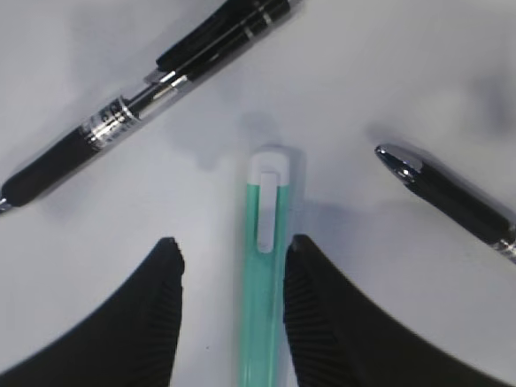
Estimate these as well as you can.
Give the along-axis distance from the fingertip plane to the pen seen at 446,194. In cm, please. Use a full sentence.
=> Ignoring sideways offset, the pen seen at 446,194 is ahead of the fingertips along the gripper's axis by 3.4cm.
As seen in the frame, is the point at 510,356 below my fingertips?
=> Yes.
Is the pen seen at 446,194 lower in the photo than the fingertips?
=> No.
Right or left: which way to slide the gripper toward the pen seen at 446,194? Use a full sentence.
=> With respect to the fingers, the pen seen at 446,194 is located on the right.
